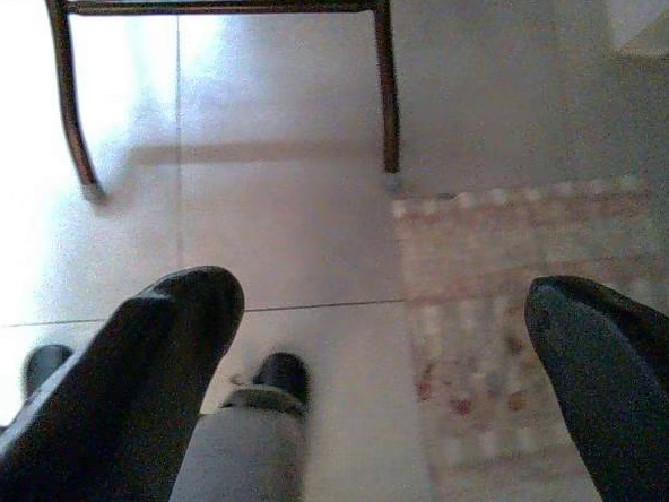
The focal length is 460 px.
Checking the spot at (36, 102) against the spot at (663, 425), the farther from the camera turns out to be the spot at (36, 102).
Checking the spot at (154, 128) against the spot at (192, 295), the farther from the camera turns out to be the spot at (154, 128).
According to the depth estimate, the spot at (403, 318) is 634 mm from the camera.
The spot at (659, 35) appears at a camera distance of 678 mm.
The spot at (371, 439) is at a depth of 610 mm.
